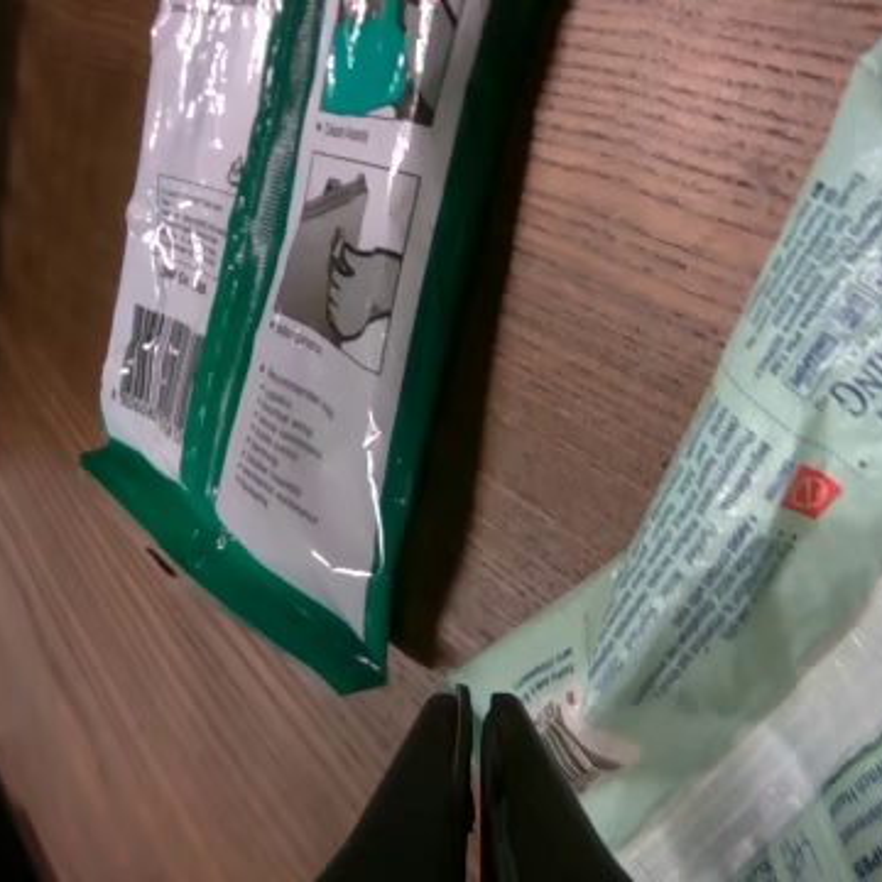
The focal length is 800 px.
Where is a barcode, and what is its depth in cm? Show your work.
Location: (165, 346)
Endpoints: (149, 414), (171, 316)
Size in the image = sqrt((171 - 149)**2 + (414 - 316)**2) = 100 px
True size ~ 3.0 cm
Depth = focal length * true size / size in the image = 800 * 3.0 / 100 = 24.0 cm
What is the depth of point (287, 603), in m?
0.194
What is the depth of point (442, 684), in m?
0.174
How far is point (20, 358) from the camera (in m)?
0.343
